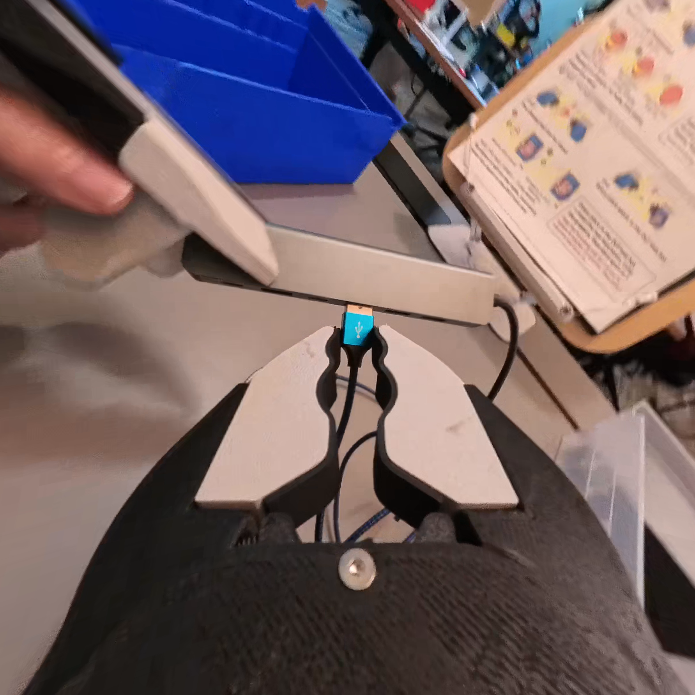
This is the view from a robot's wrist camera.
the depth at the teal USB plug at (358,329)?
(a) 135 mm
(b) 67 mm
a
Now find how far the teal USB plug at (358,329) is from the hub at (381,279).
25 mm.
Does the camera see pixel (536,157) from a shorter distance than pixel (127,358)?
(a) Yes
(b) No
b
